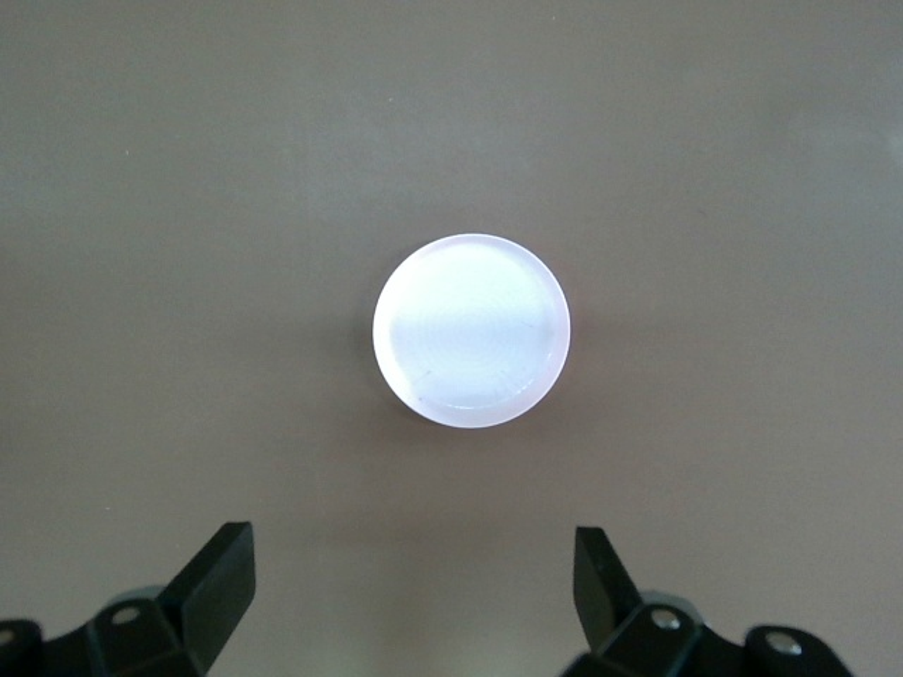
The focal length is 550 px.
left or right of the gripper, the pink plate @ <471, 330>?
right
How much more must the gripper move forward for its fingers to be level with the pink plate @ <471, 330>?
~36.9 cm
